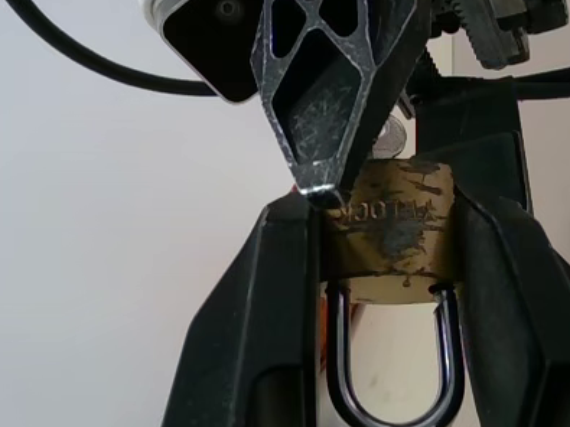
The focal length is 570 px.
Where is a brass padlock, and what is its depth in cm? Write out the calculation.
Location: (390, 245)
Opposite edges: (391, 160), (391, 303)
Size in pixels = 303 - 160 = 143 px
Actual size: about 2.4 cm
Depth = focal length * actual size / size in pixels = 570 * 2.4 / 143 = 9.6 cm
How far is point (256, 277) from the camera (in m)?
0.07
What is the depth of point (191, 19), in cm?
16.3
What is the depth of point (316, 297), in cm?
6.9
